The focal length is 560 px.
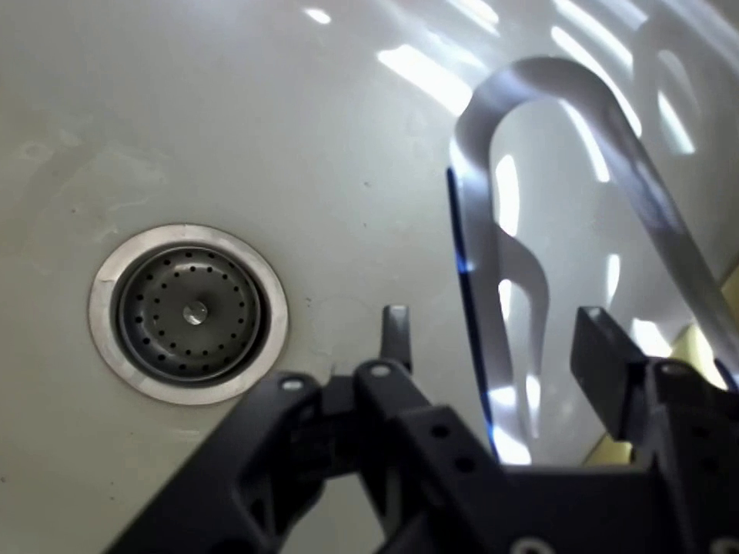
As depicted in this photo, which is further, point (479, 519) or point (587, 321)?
point (587, 321)

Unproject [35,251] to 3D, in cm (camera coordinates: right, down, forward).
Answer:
(-18.0, -1.4, 31.1)

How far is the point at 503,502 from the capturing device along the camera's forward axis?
7.6cm

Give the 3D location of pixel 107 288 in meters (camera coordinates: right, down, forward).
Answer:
(-0.146, 0.006, 0.321)

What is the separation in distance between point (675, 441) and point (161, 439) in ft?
1.03

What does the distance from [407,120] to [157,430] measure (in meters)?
0.23

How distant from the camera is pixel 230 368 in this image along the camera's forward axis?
33.8 cm

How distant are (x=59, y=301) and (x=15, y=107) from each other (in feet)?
0.34

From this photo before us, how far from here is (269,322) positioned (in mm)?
334

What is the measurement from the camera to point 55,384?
331mm

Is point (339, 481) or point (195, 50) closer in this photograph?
point (195, 50)

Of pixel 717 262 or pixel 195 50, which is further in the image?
pixel 195 50

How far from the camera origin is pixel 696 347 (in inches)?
6.85

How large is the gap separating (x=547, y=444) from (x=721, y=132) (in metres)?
0.12

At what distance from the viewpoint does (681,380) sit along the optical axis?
0.12 metres

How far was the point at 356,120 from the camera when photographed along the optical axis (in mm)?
300

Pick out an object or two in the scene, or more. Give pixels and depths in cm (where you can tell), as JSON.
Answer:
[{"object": "drain", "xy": [188, 314], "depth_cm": 33.3}, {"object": "hanger", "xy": [478, 222]}]

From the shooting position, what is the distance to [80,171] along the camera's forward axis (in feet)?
0.99
